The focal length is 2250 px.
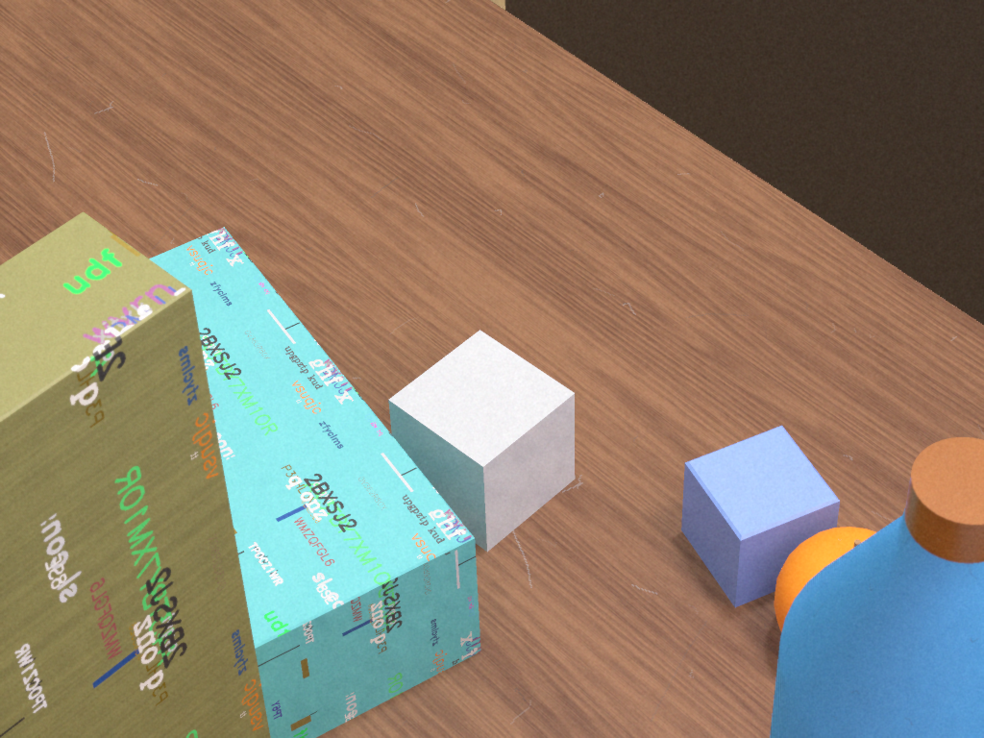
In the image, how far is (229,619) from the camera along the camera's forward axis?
0.773m

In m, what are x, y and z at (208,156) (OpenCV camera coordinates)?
(-0.146, -0.109, 1.155)

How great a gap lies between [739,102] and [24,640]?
2.978 ft

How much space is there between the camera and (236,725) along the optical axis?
813 millimetres

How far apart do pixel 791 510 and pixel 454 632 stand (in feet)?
0.481

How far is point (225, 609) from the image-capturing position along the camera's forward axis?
76.8 cm

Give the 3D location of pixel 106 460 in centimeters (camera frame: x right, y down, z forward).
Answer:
(-11.6, 2.8, 67.7)

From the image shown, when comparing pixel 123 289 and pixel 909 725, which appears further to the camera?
pixel 123 289

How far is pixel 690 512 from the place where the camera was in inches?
37.68

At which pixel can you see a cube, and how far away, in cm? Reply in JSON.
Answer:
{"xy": [488, 435], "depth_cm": 94.3}

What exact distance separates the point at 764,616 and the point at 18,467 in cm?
39.5

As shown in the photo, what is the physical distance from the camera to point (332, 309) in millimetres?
1076

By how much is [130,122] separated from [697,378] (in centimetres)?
34.1

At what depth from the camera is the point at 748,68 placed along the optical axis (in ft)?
4.849

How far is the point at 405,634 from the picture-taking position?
89.6 cm

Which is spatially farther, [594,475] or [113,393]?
[594,475]

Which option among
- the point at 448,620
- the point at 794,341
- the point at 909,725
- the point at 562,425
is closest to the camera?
the point at 909,725

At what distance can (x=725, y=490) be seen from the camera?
0.930 m
